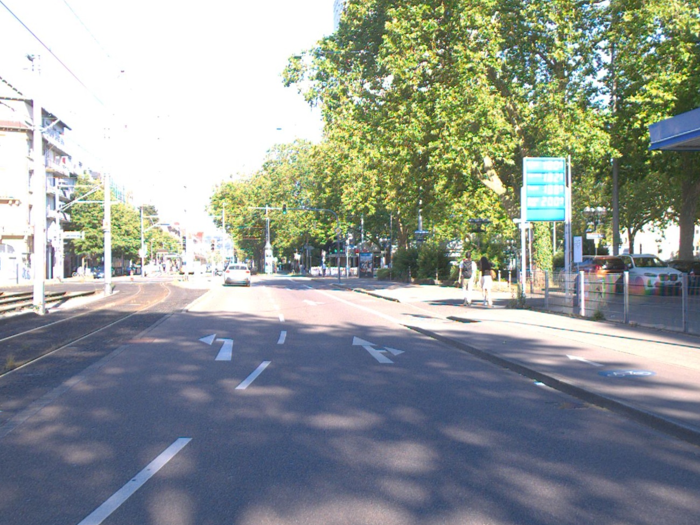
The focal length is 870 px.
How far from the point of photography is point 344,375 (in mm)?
11295

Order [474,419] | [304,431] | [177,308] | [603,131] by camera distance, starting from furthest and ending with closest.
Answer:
1. [603,131]
2. [177,308]
3. [474,419]
4. [304,431]

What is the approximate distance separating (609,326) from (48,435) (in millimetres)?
12124

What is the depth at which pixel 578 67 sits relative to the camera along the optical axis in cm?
4264

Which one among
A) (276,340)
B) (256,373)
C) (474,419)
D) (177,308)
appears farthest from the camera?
(177,308)

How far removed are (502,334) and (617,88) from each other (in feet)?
114

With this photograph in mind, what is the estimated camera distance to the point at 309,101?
41.4 meters

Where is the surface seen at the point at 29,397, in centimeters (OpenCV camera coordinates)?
(-336, 134, 920)

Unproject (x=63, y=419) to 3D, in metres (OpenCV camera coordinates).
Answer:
(-2.60, 1.36, 7.98)

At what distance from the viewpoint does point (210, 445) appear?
7.04 metres

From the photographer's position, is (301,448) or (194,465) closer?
(194,465)

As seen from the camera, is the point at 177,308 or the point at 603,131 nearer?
the point at 177,308

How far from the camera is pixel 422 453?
6877 millimetres

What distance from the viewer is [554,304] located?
24518 millimetres

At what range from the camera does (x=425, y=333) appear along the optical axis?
18.2 meters

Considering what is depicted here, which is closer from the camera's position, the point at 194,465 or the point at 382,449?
the point at 194,465

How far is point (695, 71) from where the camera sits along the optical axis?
36522 millimetres

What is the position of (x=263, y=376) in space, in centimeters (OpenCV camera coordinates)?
(-110, 138, 1105)

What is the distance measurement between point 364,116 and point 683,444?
116 ft

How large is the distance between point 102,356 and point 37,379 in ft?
8.16

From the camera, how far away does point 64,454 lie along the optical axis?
21.6 feet

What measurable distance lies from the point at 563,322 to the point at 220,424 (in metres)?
11.6

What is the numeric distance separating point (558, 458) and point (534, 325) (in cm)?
1125
